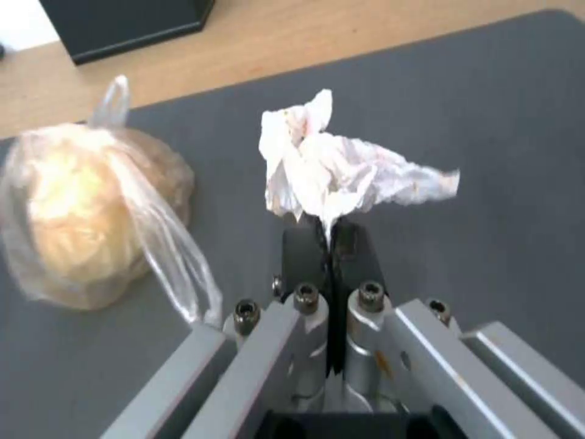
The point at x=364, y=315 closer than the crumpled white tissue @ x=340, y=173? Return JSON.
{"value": true}
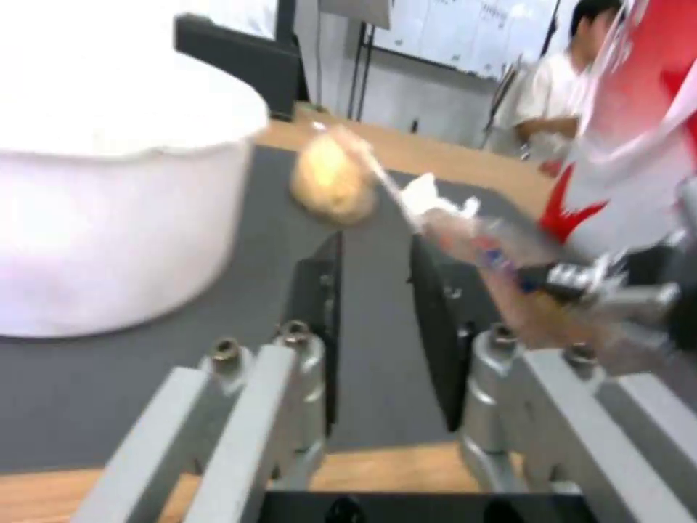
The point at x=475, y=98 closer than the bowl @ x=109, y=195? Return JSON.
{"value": false}
